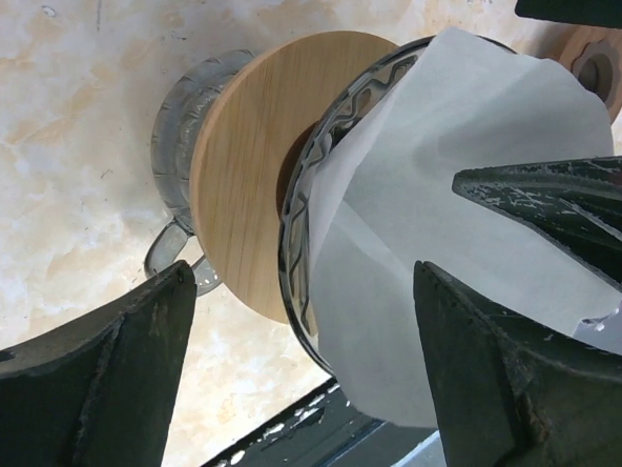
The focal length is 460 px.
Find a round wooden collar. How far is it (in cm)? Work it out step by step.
Position in the image: (275, 98)
Edges: (222, 280), (319, 33)
Apparent span = sqrt((319 - 222)^2 + (280 - 33)^2) = 265 px
Real span: about 9.7 cm
Distance = focal length * real span / apparent span = 460 * 9.7 / 265 = 16.8 cm
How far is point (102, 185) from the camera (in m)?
0.241
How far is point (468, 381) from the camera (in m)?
0.100
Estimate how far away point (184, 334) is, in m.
0.135
